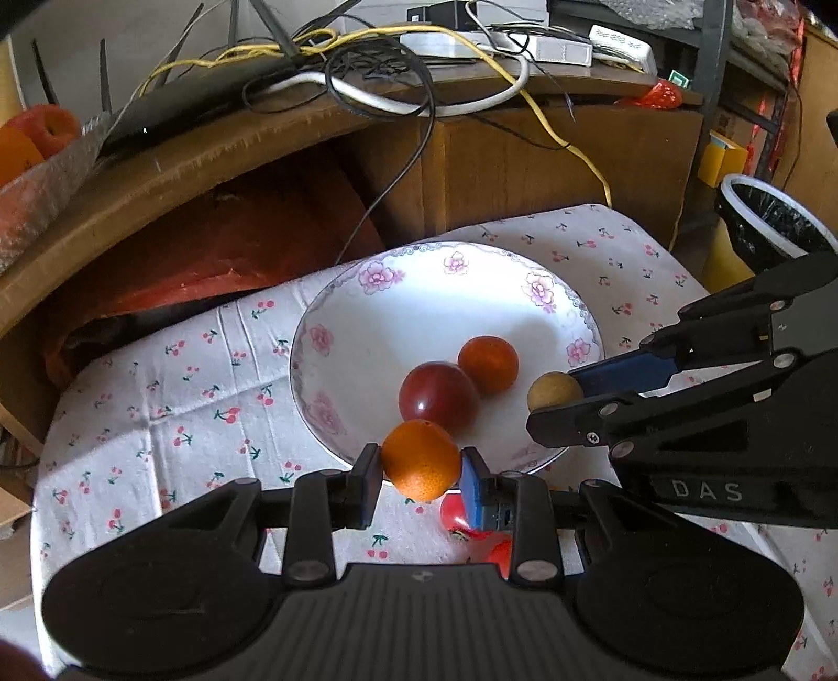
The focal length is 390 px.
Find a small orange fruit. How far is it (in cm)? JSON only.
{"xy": [420, 457], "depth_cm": 14.7}
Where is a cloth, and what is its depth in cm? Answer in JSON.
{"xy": [187, 410], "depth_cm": 23.1}
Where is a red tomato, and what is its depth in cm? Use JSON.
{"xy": [452, 512], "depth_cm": 17.1}
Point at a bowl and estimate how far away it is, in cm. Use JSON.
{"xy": [408, 306], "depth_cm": 27.0}
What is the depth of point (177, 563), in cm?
5.2
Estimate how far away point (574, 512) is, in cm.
9.4
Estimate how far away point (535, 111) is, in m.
0.258
